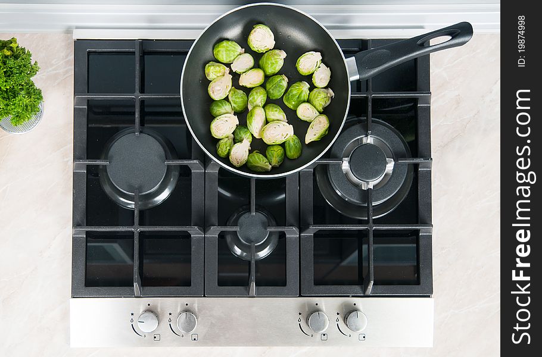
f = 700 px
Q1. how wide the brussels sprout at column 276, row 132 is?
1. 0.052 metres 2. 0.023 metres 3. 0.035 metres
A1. 3

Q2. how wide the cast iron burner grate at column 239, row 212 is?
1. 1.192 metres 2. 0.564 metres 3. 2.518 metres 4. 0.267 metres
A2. 2

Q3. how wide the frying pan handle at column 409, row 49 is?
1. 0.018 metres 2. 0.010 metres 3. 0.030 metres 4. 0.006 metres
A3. 3

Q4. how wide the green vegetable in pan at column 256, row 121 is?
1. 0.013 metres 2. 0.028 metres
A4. 2

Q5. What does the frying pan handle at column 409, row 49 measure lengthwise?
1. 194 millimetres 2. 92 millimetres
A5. 1

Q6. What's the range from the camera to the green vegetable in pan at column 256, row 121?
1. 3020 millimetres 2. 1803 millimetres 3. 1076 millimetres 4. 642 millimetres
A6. 3

